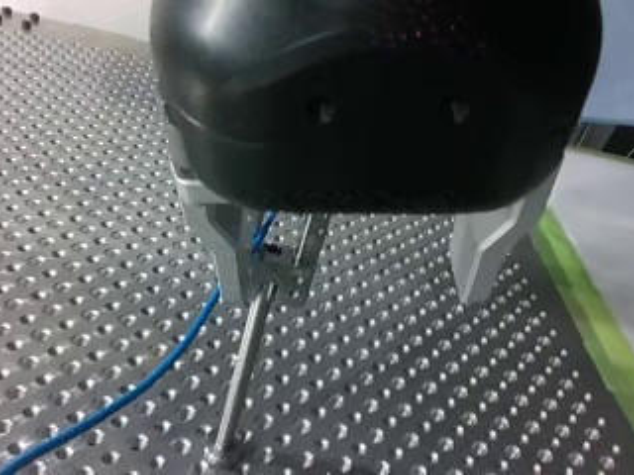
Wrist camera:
| greater camera distance (the clip near (290, 266), pixel (587, 139)) | pixel (587, 139) |
| distance between the thin post near (242, 377) and the clip near (290, 266) (m) | 0.06 |
| range to pixel (547, 404) (m) | 0.37 |
| dist pixel (143, 141) to pixel (587, 139) (m) | 1.15 |
| direct distance pixel (419, 418)–pixel (627, 268) (m) | 0.33 |
| depth of pixel (438, 436) (m) | 0.33 |
| the thin post near (242, 377) distance from lens (m) | 0.25 |
